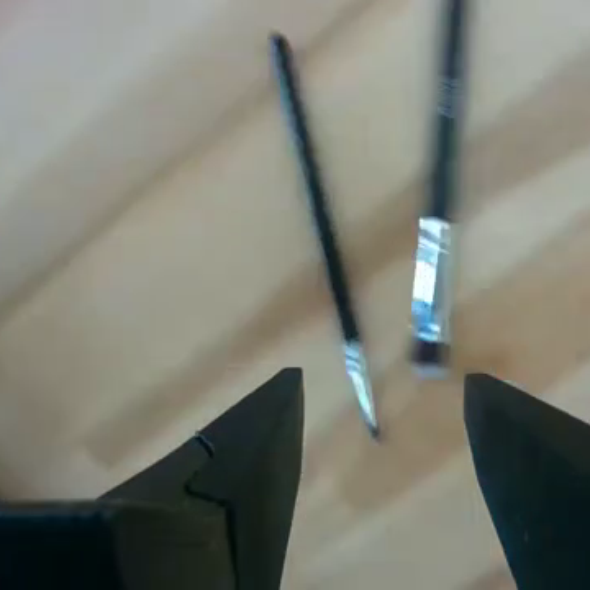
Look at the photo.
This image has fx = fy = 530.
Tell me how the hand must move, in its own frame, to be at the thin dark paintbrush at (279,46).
0.030 m left, 0.074 m up, 0.096 m forward
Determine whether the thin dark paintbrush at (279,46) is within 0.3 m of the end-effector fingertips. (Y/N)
Y
